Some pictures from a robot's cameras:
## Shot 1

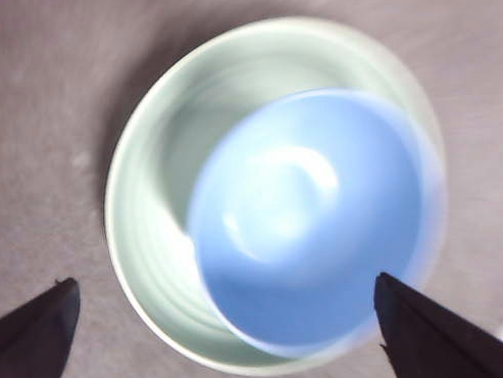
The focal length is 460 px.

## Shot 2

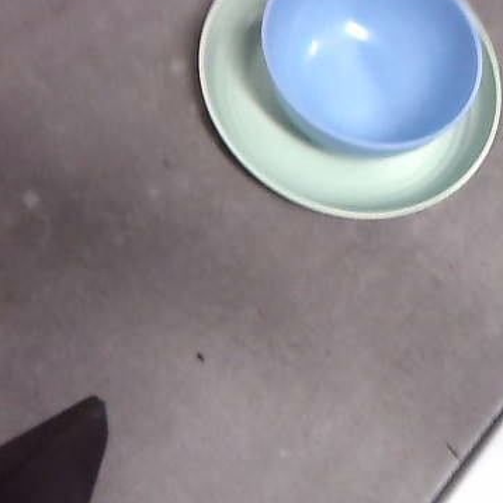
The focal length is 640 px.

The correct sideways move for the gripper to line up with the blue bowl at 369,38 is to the right.
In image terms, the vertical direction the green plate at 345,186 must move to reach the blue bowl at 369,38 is up.
